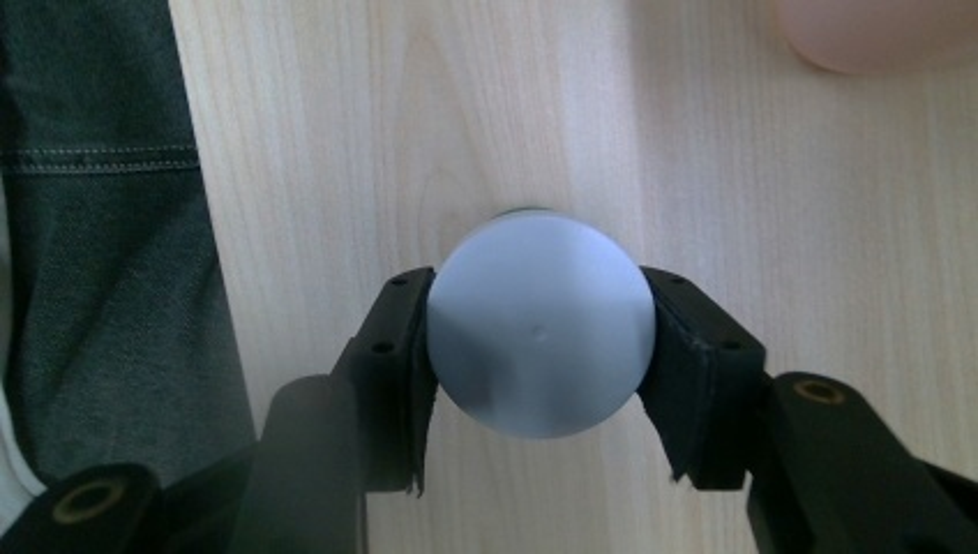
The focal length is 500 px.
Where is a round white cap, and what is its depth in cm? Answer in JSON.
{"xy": [538, 322], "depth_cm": 7.4}
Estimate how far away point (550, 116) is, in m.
0.138
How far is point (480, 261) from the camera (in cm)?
7.5
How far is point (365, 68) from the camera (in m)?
0.140
